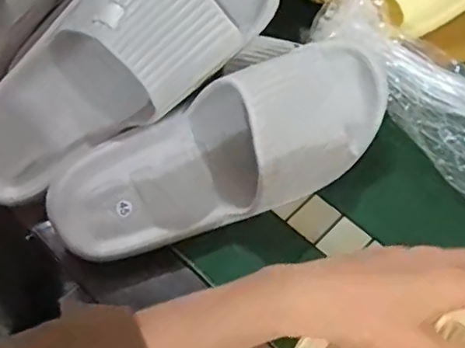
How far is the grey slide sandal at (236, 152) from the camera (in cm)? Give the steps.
Endpoints: (48, 218), (386, 84)
Actual span ≈ 28.8 cm
Span in the image = √((386 - 48)² + (218 - 84)²) = 364 px
Focal length ≈ 560 px
Depth = focal length · actual span / span in the image = 560 · 28.8 / 364 = 44.3 cm
